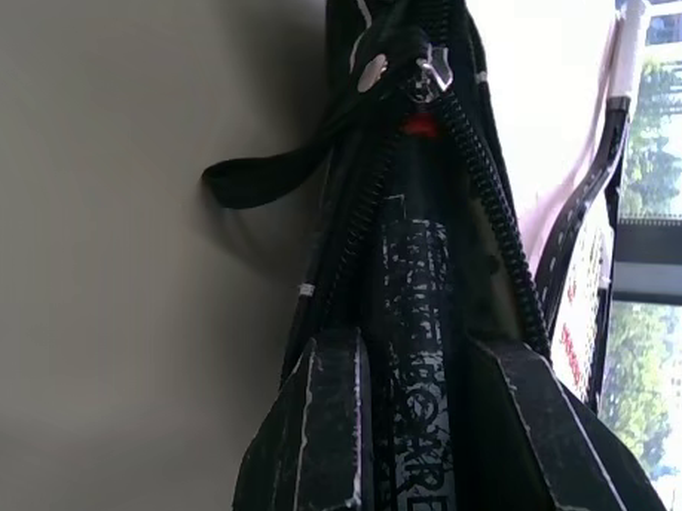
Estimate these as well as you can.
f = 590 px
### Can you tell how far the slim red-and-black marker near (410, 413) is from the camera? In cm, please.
About 7.9 centimetres from the camera.

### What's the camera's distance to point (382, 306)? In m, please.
Somewhere near 0.094 metres.

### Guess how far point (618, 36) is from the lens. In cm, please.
Roughly 49.9 centimetres from the viewpoint.

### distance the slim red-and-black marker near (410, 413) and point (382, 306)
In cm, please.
I'd say 2.0 centimetres.

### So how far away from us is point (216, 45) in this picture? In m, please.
It's 0.133 metres away.

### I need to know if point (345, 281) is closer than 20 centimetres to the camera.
Yes

